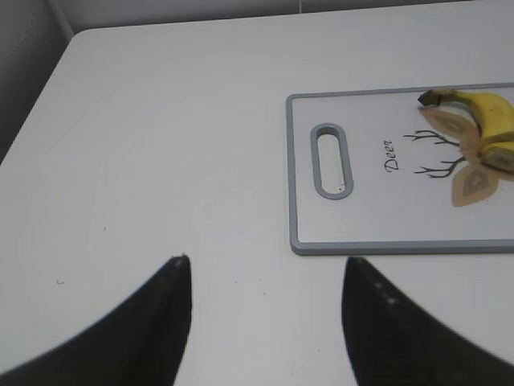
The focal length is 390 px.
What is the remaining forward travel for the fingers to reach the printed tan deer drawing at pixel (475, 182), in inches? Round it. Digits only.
11

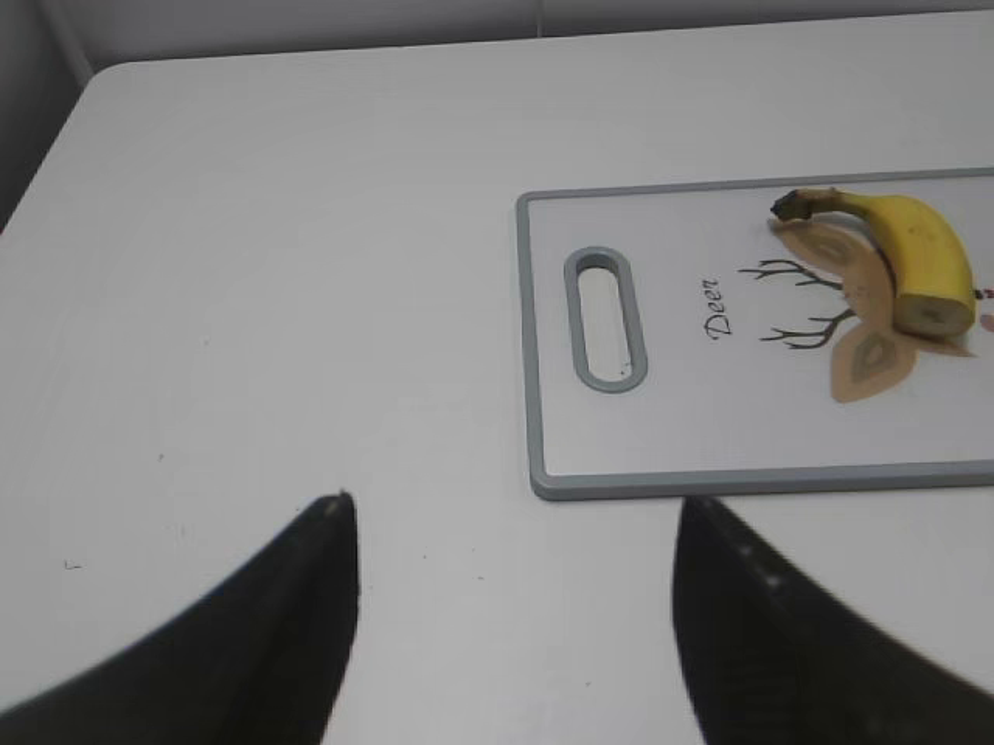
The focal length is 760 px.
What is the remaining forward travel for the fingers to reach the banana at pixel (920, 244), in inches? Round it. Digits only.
12

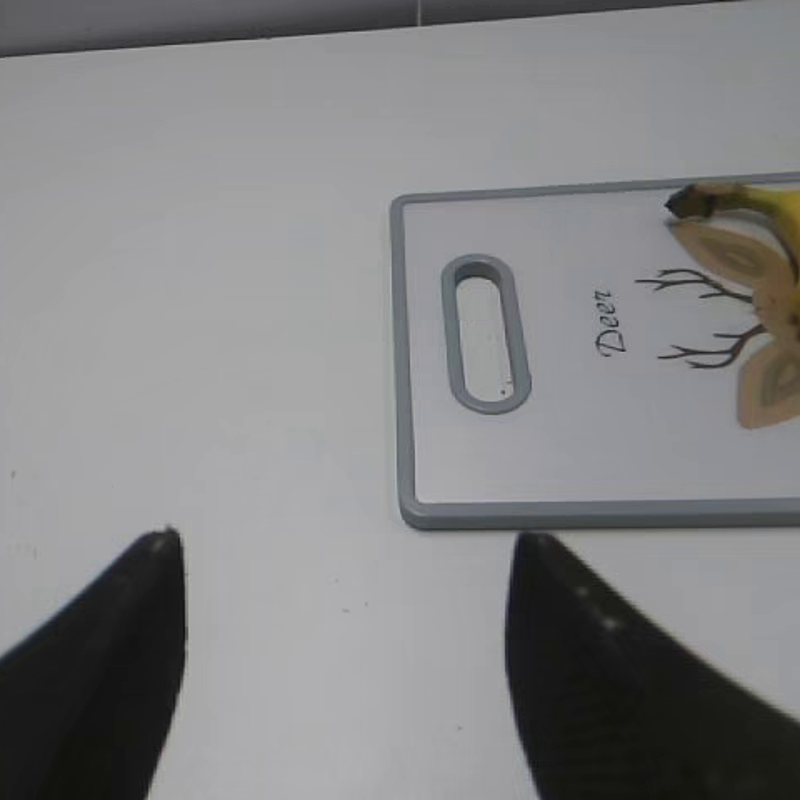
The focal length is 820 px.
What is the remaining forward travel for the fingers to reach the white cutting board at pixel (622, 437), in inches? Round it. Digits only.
10

